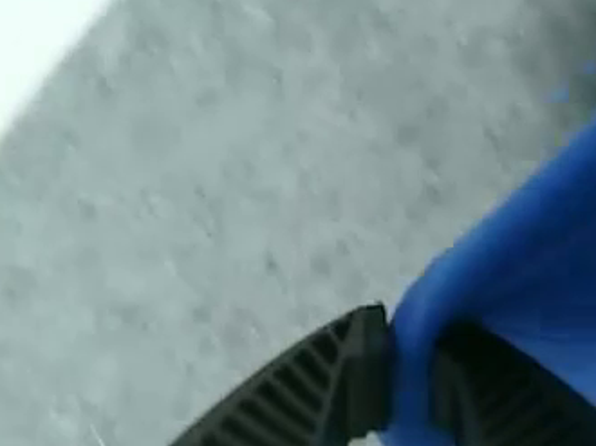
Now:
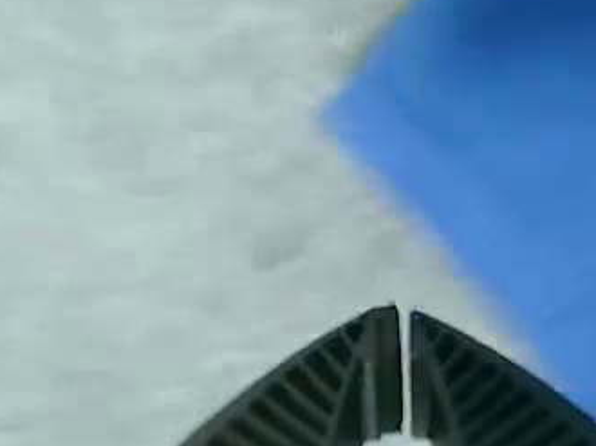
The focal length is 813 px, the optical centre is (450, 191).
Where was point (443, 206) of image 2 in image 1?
hidden
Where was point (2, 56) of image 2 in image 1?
[153, 244]
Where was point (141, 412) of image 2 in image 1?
out of view
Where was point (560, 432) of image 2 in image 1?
on the gripper
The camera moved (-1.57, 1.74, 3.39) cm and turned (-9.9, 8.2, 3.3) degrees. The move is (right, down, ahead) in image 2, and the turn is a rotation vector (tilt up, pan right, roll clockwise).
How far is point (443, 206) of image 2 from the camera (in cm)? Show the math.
Match in image 1: hidden, so can't triangulate
Estimated depth ≈ 20.8 cm
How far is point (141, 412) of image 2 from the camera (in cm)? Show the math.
Match in image 1: out of view, so can't triangulate
Estimated depth ≈ 25.0 cm
